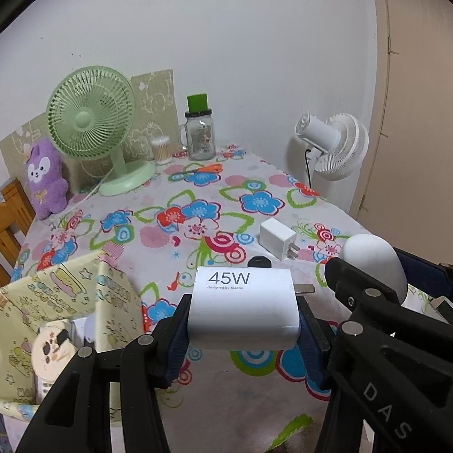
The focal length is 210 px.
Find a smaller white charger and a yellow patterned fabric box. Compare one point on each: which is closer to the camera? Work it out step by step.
Smaller white charger: at (277, 238), depth: about 27.1 cm
Yellow patterned fabric box: at (81, 286), depth: about 18.1 cm
Depths: 18.1 < 27.1
Closer: yellow patterned fabric box
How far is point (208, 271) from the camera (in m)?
0.117
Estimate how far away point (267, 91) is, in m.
0.628
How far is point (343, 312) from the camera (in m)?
0.225
